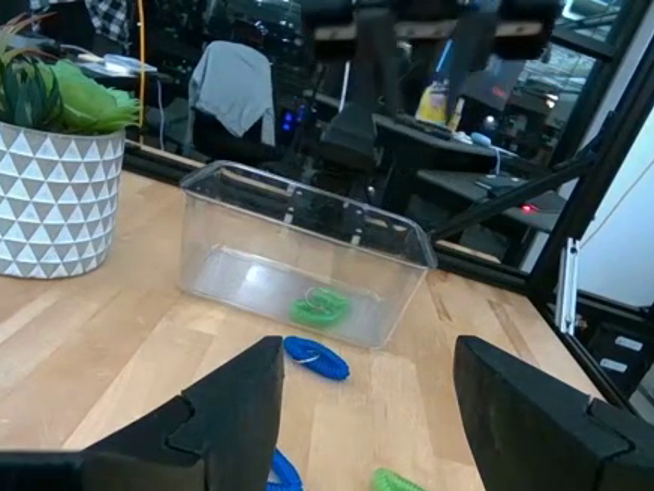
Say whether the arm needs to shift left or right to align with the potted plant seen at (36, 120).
left

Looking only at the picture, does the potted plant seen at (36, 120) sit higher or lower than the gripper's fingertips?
higher

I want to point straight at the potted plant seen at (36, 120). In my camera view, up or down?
up

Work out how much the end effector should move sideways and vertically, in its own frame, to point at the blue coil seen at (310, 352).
left by 0.027 m / down by 0.150 m

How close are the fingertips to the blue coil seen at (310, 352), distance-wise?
0.314 m

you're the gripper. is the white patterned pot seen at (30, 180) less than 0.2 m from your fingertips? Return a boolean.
false

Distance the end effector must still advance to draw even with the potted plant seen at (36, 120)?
0.280 m

